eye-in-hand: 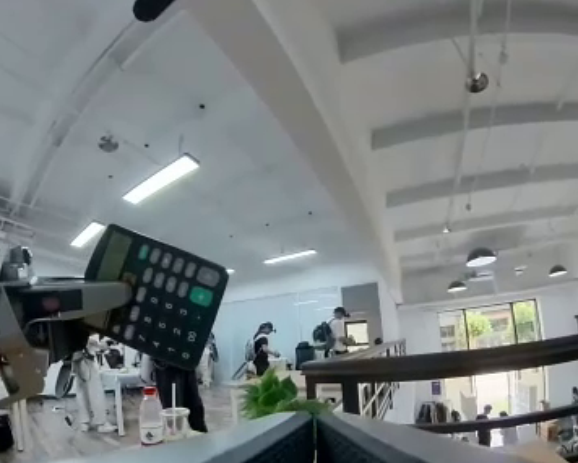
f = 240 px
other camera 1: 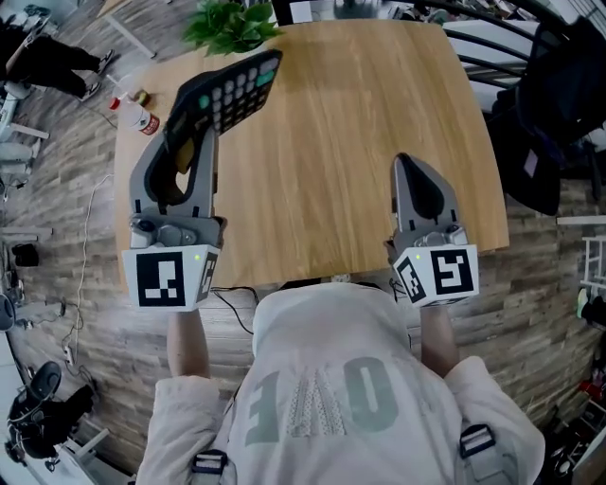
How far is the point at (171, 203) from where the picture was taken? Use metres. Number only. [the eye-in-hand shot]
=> 4.8
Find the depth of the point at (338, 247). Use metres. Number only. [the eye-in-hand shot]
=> 6.3
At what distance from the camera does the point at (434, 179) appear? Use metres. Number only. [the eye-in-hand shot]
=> 4.2
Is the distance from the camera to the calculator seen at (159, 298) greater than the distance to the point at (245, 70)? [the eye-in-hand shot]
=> No.
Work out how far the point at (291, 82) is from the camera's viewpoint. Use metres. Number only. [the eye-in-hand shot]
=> 1.1
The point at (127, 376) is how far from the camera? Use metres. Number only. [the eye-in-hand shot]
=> 2.6
